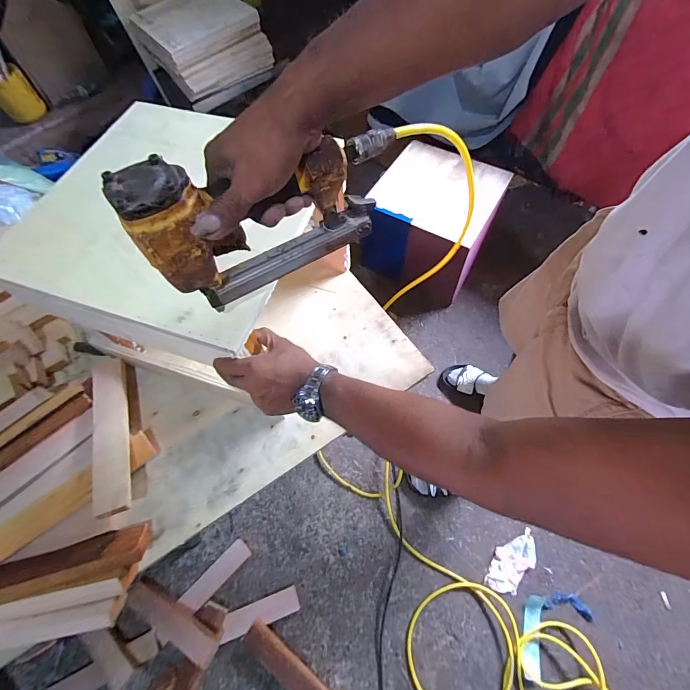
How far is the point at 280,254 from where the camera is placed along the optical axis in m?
0.395

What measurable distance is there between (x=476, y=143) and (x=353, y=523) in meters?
1.673

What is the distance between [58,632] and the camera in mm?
542

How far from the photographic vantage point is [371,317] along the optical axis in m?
0.814

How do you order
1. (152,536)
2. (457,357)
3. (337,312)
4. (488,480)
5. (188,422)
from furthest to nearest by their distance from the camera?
(457,357) → (337,312) → (188,422) → (152,536) → (488,480)

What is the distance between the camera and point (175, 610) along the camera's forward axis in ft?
3.280

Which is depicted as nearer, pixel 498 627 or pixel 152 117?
pixel 152 117

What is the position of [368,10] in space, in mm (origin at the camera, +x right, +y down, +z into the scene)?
(17, -245, 260)

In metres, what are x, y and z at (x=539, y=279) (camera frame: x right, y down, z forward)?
(0.362, -0.121, 0.662)

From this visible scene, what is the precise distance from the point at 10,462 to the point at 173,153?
1.990ft

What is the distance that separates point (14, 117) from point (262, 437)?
232.6cm

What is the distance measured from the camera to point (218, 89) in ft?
5.268

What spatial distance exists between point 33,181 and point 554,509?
2.109 metres

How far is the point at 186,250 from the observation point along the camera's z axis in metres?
0.297

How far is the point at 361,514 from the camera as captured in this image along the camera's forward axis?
3.598 ft

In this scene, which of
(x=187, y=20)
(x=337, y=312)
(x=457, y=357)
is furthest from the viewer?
(x=187, y=20)

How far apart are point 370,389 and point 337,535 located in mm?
867

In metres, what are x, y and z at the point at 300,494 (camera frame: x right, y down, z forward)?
(-0.142, 0.479, 1.135)

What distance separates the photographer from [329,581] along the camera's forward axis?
1.029 metres

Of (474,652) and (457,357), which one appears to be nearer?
(474,652)

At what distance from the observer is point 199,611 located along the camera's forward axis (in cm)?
98.9

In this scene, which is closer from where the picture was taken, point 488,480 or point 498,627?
point 488,480

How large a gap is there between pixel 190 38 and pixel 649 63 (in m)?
1.669
